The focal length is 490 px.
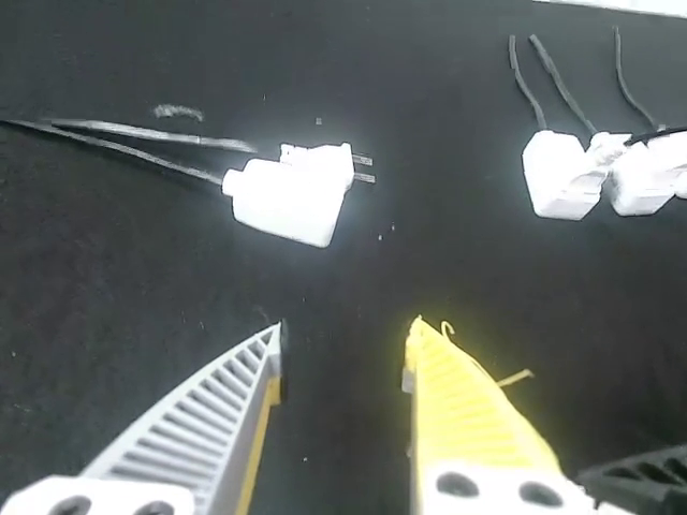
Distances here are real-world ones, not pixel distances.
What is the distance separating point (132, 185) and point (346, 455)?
0.516 ft

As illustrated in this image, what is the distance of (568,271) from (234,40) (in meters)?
0.241

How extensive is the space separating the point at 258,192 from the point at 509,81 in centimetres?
20.9

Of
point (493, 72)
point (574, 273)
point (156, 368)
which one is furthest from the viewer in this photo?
point (493, 72)

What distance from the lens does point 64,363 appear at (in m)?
0.186

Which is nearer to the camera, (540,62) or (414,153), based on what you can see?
(414,153)

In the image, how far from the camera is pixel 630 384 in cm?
22.4

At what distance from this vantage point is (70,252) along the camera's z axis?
21.2 cm

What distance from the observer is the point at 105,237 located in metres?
0.218

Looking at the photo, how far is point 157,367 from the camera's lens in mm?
191

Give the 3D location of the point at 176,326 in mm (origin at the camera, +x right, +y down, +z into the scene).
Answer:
(-63, 30, 201)

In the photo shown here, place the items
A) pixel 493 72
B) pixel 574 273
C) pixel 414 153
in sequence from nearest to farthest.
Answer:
pixel 574 273 < pixel 414 153 < pixel 493 72

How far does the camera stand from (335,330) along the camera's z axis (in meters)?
0.212

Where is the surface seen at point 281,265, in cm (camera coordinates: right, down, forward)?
(-2.3, 0.6, 22.5)

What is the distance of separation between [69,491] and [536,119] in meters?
0.321

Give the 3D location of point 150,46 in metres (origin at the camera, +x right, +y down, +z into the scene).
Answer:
(-0.108, -0.124, 0.294)

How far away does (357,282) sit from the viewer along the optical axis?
0.227m

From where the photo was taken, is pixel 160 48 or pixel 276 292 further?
pixel 160 48

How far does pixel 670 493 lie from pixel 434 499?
59 millimetres

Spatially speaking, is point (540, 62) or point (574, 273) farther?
point (540, 62)

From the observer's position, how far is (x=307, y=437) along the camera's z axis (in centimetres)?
18.8

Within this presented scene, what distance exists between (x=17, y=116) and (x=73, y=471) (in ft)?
0.587

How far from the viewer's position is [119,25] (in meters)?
0.301
